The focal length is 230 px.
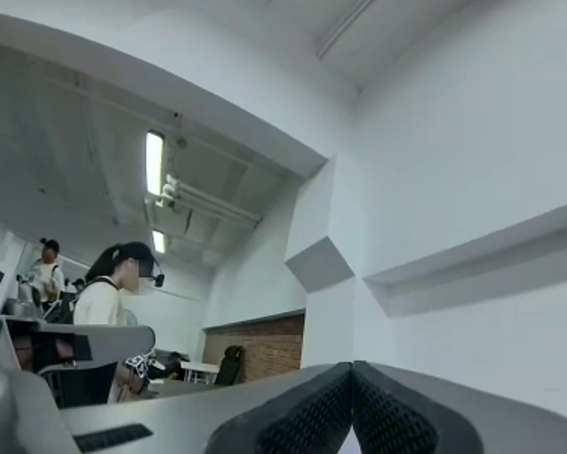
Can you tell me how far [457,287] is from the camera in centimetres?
60.6

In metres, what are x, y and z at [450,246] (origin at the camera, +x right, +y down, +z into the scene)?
(0.487, 0.051, 0.551)

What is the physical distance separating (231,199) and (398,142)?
287.1 centimetres

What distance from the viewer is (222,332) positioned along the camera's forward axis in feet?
13.137

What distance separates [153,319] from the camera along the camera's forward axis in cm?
567.6

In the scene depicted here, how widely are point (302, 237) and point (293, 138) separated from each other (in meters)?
0.516

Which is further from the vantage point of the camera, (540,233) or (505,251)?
(505,251)

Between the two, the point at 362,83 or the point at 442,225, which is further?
the point at 362,83

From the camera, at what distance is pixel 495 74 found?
56.3 cm

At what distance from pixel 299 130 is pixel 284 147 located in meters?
0.120

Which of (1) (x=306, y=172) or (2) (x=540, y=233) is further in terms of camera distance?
(1) (x=306, y=172)

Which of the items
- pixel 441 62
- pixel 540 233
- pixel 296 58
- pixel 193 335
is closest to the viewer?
pixel 540 233

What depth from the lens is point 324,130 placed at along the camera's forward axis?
1.314 metres

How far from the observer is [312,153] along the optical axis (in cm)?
122.1

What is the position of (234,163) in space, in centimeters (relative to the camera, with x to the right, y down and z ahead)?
(-68.1, -85.7, 318.1)

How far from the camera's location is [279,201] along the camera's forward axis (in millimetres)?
2730

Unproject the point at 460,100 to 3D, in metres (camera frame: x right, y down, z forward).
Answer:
(0.688, -0.561, 0.701)

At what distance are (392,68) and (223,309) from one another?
3.797 m

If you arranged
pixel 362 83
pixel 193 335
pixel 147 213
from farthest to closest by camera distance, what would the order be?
1. pixel 193 335
2. pixel 147 213
3. pixel 362 83

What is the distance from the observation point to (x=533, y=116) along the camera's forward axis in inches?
15.46

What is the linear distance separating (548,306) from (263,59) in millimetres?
1805

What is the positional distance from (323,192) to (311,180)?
262 mm

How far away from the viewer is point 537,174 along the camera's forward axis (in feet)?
1.159
